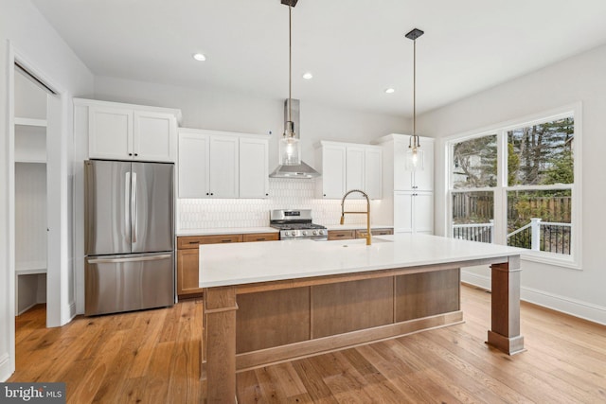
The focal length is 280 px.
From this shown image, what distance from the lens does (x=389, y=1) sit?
234 cm

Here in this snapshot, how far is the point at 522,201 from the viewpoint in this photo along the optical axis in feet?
12.5

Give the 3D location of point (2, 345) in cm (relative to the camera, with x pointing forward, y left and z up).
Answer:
(201, 212, -102)

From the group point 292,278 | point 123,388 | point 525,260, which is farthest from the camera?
point 525,260

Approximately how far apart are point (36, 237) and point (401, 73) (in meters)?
4.92

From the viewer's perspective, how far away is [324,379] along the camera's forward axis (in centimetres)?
201

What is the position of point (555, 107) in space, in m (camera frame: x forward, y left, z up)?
(3.34, -2.96, 1.11)

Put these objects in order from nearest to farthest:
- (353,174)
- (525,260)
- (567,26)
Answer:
(567,26) < (525,260) < (353,174)

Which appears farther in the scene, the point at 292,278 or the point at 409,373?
the point at 409,373

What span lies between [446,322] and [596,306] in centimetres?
165

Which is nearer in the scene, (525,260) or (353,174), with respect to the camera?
(525,260)

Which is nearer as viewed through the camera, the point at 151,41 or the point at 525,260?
the point at 151,41

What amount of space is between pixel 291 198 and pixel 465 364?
10.6ft

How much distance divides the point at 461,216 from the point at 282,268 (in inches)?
160

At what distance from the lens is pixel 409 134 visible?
5453mm

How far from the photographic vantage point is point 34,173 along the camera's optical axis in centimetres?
344

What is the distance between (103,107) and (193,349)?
9.37 ft

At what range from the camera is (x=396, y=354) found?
2.34m

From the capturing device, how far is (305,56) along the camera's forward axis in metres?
3.24

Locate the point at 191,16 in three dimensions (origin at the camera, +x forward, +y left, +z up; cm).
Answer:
(254, 99, 166)

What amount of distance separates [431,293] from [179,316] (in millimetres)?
2691

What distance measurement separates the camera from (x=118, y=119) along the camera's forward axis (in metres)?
3.35

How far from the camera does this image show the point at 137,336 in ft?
8.85
